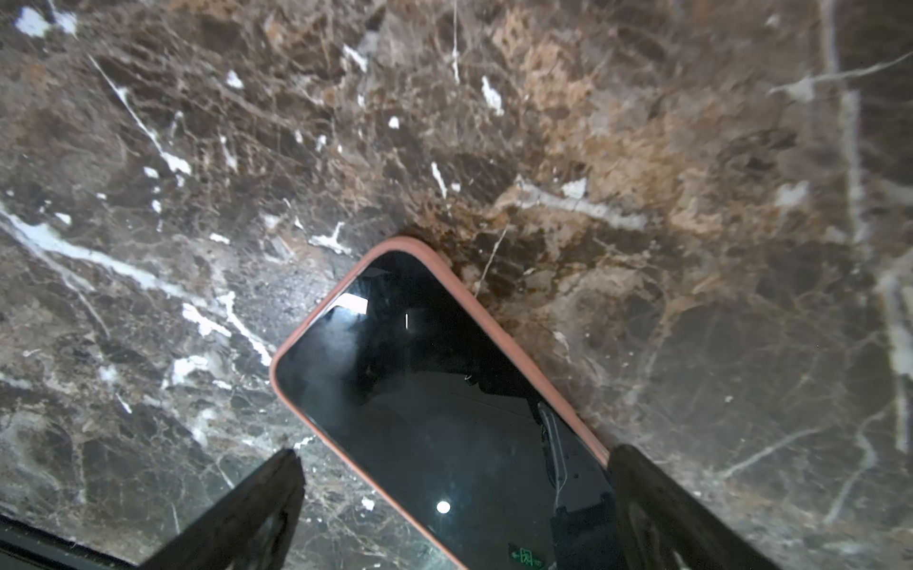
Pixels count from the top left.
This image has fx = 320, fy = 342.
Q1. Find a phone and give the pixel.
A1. (445, 394)

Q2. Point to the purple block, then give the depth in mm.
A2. no purple block visible

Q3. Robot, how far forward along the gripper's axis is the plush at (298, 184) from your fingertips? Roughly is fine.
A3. not visible

